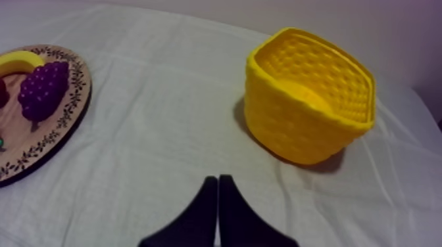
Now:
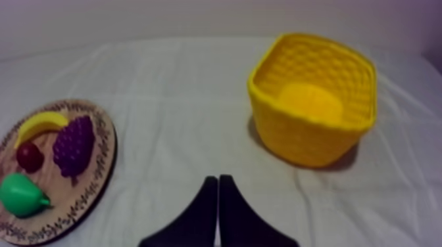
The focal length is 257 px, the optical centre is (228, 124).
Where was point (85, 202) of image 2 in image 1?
[40, 150]
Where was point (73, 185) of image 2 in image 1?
[32, 130]
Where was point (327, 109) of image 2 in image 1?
hidden
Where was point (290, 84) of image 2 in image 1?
[283, 80]
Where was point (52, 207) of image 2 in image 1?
[4, 150]
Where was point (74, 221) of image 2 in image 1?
[23, 169]
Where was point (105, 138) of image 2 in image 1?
[79, 88]
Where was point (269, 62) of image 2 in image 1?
[270, 48]
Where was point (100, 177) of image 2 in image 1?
[63, 126]
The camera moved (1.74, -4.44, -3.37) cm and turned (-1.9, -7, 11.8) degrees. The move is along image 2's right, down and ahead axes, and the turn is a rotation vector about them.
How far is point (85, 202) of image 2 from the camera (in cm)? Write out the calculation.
Match in image 1: (40, 150)
Lens distortion: too large to triangulate
Depth by eye ≈ 30.1 cm
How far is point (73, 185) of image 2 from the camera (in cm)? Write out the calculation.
Match in image 1: (32, 130)
Lens distortion: too large to triangulate
Depth by eye ≈ 32.5 cm
